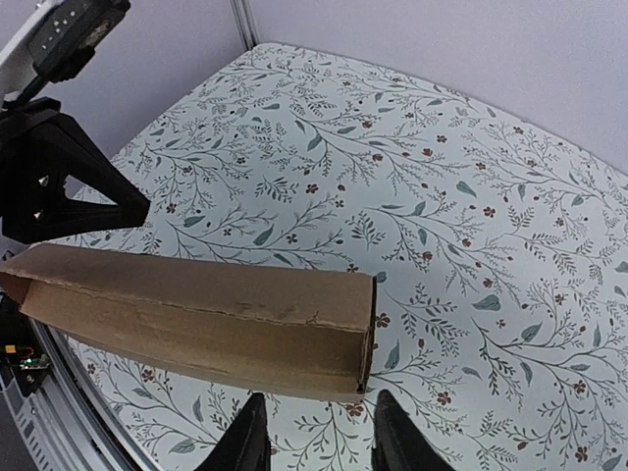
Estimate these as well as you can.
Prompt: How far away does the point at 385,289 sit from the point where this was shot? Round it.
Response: 14in

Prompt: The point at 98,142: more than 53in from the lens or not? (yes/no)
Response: no

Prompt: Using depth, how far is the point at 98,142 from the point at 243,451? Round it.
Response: 27in

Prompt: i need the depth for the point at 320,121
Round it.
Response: 20in

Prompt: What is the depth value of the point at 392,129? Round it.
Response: 19in

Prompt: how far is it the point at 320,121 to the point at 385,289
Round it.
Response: 12in

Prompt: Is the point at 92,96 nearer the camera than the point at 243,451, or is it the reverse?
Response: the point at 243,451

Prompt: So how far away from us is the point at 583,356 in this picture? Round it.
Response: 11in

